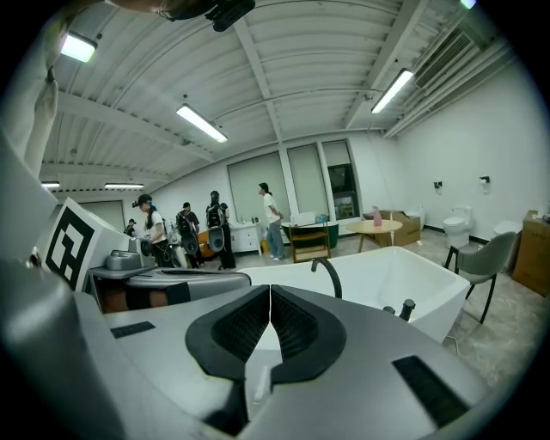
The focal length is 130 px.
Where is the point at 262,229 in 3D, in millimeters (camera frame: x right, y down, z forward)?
(-301, 192, 3351)

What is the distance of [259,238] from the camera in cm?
304.5

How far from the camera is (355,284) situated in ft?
2.94

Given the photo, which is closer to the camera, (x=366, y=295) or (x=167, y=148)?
(x=366, y=295)

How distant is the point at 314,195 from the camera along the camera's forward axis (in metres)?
3.13

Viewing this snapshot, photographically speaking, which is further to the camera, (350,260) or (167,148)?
(167,148)

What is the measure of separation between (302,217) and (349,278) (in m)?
1.42

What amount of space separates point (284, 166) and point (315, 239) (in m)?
1.89

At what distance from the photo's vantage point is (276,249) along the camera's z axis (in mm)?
2532

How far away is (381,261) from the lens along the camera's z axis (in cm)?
86.1

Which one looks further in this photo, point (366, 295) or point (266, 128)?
point (266, 128)

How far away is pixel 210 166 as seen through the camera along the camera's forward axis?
3339 mm

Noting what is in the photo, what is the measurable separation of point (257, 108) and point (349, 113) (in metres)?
1.92

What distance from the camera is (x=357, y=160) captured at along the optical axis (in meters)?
2.71

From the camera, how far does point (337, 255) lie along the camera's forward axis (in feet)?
7.28

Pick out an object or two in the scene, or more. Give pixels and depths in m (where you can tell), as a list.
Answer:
- knob (406, 307)
- spout (333, 276): 0.366 m

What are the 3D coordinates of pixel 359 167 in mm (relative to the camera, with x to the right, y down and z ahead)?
(2100, -1342, 2724)

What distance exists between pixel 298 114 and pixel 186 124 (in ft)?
6.92
